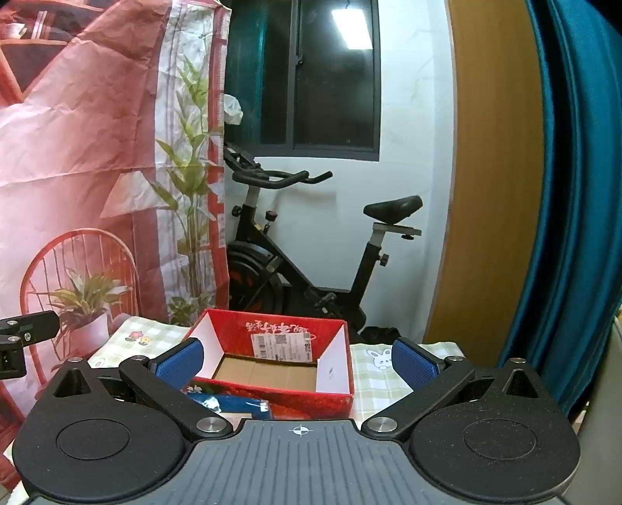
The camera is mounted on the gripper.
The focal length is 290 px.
depth from camera for point (247, 230)
A: 134 centimetres
B: 88 centimetres
A
i need the depth for point (390, 380)
A: 60 centimetres
B: 107 centimetres
C: 34 centimetres
A
camera to point (353, 262) distance pls
A: 152 centimetres
B: 78 centimetres
A
Depth to point (303, 162), please.
A: 145 centimetres
B: 76 centimetres
A
What's the depth of point (278, 326) in this frame?
A: 31 centimetres
B: 62 centimetres
B
What depth would a depth sensor at the camera report for point (391, 71)?
A: 116 centimetres
B: 13 centimetres
C: 26 centimetres
D: 55 centimetres
A
I need to know if point (353, 258) is closer than 80 centimetres to the camera.
A: Yes
B: No
B
